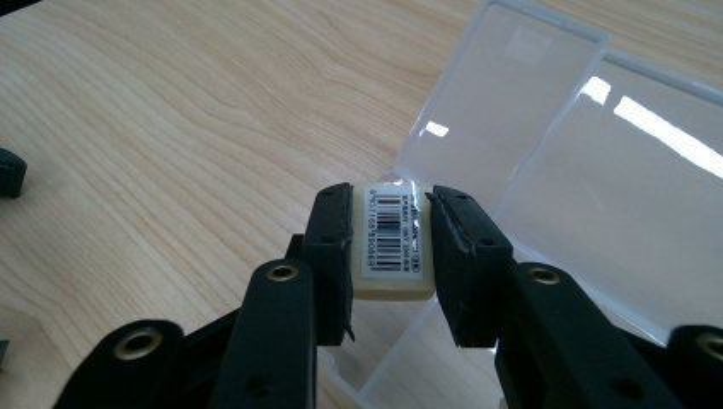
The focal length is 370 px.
(1) How much distance separates the camera from the barcode label near (x=393, y=203)? [m]
Solution: 0.102
(2) Let's figure out how wide the barcode label near (x=393, y=203) is. [m]
Solution: 0.014
(3) How far do you reckon the small cream eraser near (x=393, y=263) is from the barcode label near (x=393, y=203)? [m]
Solution: 0.017
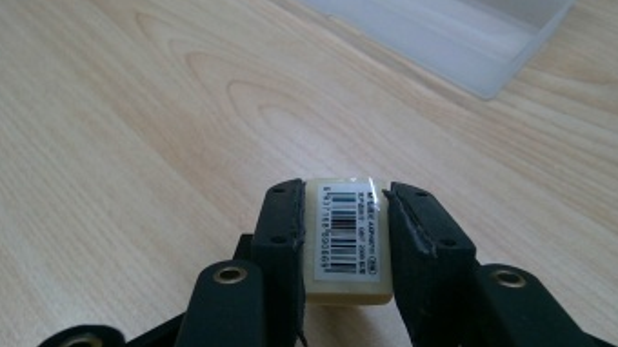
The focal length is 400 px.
(4) How much distance separates the camera from the small cream eraser near (x=348, y=264)? [m]
Solution: 0.092
(5) How far do you reckon the barcode label near (x=348, y=200) is from the small cream eraser near (x=348, y=264)? [m]
Solution: 0.017
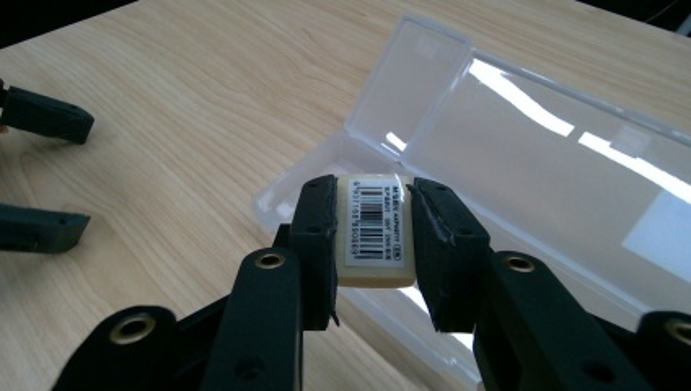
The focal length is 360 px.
(6) How much distance separates the camera from the small cream eraser near (x=375, y=251)? [m]
Solution: 0.094
(7) How far do you reckon the small cream eraser near (x=375, y=251) is from the barcode label near (x=375, y=193)? [m]
Solution: 0.018
